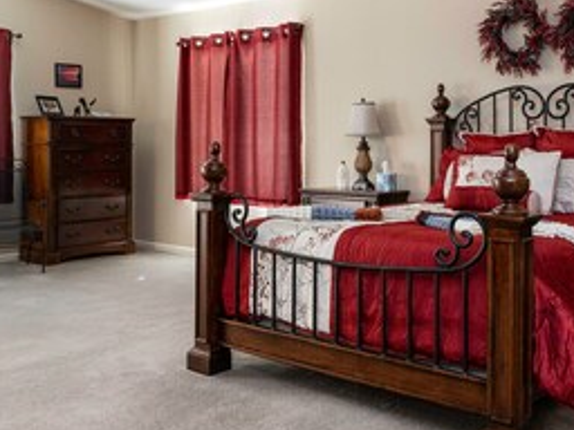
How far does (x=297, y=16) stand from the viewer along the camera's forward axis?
20.0 feet

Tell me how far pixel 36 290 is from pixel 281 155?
2138mm

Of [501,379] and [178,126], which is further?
[178,126]

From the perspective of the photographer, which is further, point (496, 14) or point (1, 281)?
point (1, 281)

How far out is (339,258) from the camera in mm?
2975

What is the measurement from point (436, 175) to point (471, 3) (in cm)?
124

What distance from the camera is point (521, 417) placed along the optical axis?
2.45m

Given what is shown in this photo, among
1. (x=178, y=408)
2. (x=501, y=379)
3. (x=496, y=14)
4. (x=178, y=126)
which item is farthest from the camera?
(x=178, y=126)

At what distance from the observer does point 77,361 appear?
12.4 ft

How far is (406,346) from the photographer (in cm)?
278

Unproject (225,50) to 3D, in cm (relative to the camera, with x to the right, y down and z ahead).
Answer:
(-54, -149, 654)

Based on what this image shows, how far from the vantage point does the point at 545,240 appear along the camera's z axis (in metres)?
2.88

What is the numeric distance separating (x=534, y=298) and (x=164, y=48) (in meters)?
5.57

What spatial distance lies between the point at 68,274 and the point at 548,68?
4060mm

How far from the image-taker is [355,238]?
9.72 feet

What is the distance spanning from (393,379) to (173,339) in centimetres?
166

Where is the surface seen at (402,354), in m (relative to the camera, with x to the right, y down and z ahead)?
(0.44, 0.52, 2.81)

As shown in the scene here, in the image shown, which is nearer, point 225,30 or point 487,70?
point 487,70

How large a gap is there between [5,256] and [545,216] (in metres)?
5.09

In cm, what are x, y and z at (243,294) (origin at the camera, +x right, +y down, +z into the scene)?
(-19, 35, 340)

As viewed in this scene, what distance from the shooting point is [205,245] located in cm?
345

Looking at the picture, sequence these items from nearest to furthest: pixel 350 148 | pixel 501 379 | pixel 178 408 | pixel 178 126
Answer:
1. pixel 501 379
2. pixel 178 408
3. pixel 350 148
4. pixel 178 126

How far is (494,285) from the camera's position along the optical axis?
7.99 feet
